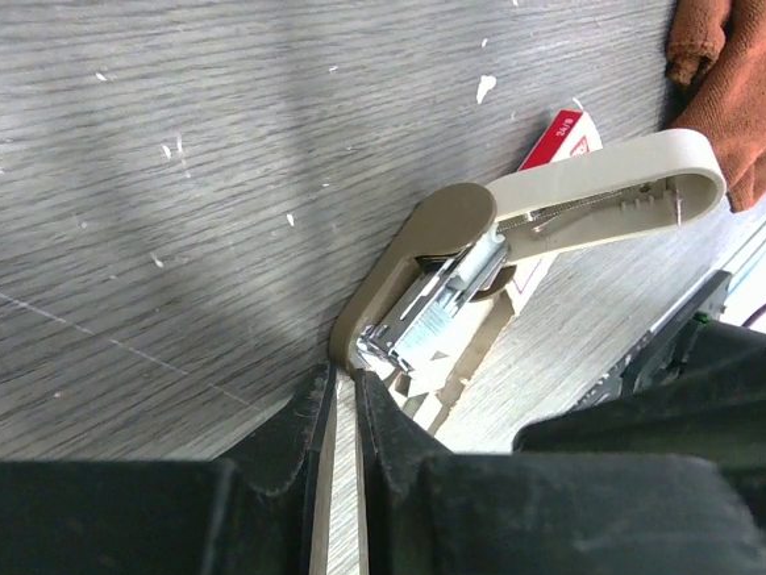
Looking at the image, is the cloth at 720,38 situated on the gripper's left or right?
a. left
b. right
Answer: b
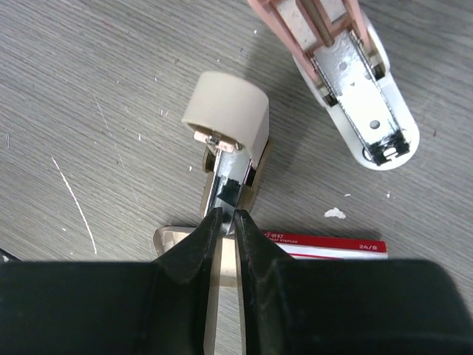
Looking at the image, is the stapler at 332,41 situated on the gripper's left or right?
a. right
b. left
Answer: a
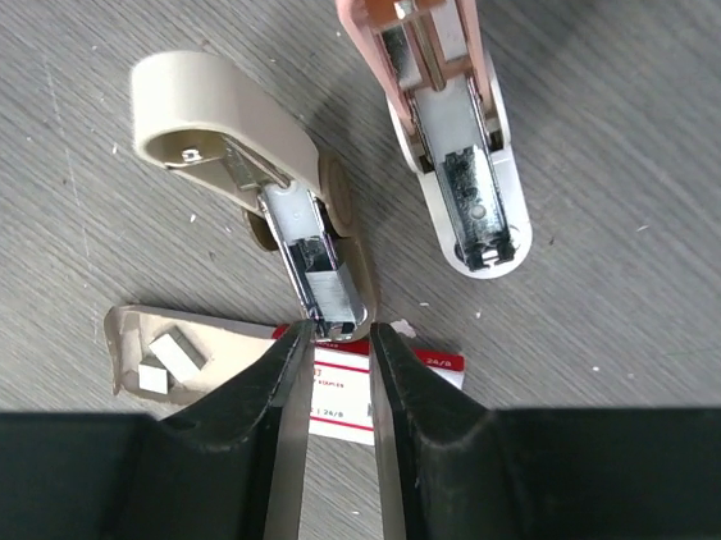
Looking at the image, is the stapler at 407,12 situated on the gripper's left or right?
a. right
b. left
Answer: a
